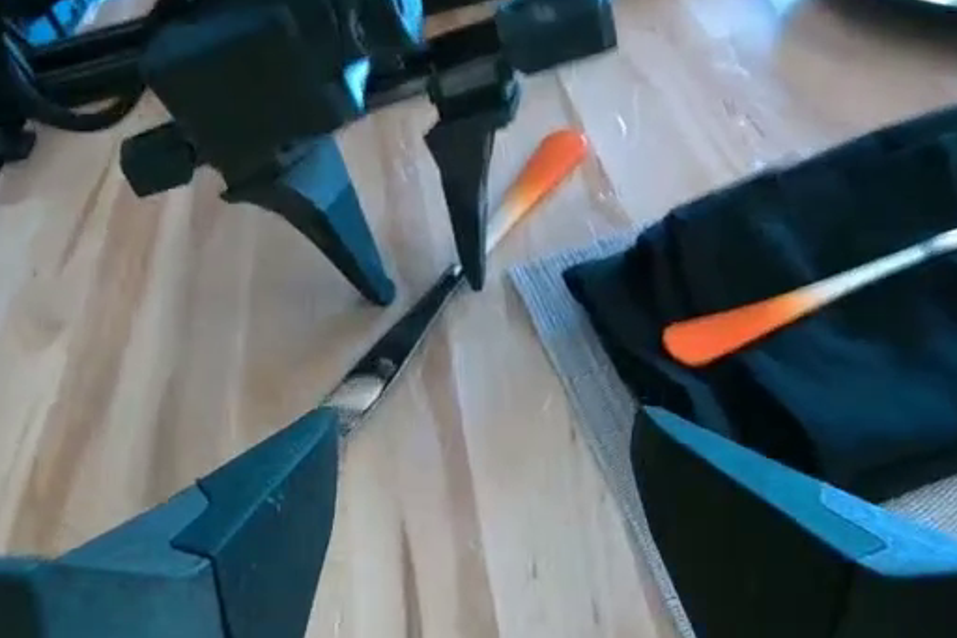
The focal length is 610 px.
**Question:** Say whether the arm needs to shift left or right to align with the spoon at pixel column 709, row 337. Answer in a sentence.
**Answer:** Compared with the jaws, the spoon at pixel column 709, row 337 is off to the right.

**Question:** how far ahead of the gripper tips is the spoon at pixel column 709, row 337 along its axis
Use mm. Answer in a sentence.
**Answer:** Ignoring sideways offset, the spoon at pixel column 709, row 337 is ahead of the fingertips along the approach axis by 97 mm.

